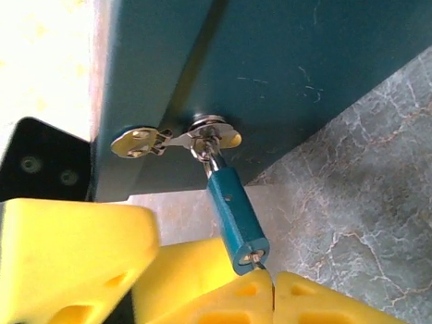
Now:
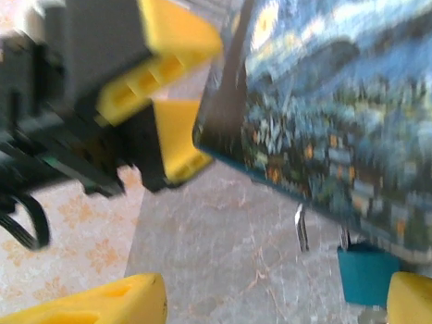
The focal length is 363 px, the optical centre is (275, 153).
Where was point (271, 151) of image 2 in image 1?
moved
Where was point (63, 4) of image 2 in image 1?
out of view
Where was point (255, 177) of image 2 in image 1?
moved
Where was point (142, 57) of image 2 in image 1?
moved
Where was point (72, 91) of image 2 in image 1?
out of view
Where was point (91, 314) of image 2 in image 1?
on the gripper
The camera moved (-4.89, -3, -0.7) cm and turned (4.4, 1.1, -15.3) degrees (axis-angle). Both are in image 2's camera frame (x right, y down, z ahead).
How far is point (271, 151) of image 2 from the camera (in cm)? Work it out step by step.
Match in image 1: it moved, so can't triangulate
Depth by eye ≈ 11.9 cm
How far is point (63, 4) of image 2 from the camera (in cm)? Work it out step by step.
Match in image 1: out of view, so can't triangulate
Depth by eye ≈ 15.1 cm
